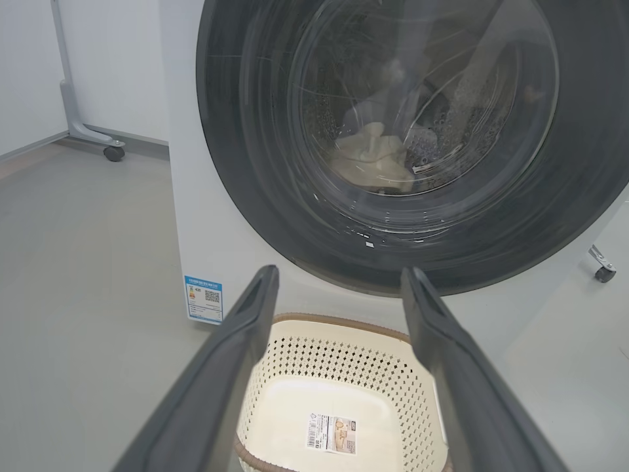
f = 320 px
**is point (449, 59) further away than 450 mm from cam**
no

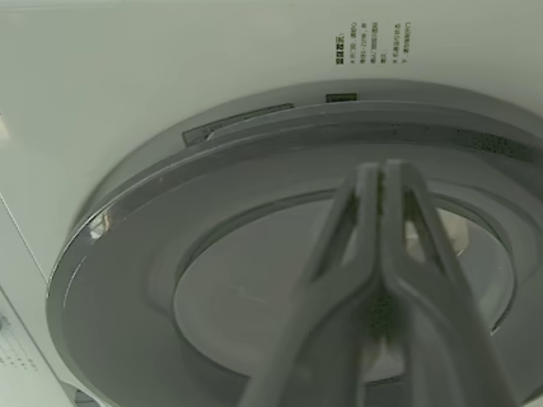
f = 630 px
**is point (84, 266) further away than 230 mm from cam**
yes

